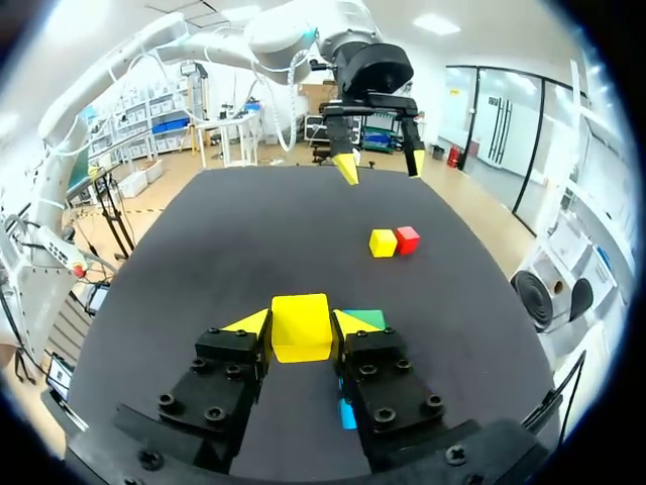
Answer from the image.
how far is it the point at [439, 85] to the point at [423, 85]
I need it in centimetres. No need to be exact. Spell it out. forty-five centimetres
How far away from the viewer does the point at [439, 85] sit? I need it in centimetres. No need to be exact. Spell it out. three hundred seventeen centimetres
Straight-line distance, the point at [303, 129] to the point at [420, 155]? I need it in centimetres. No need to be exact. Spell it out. three hundred ninety-three centimetres
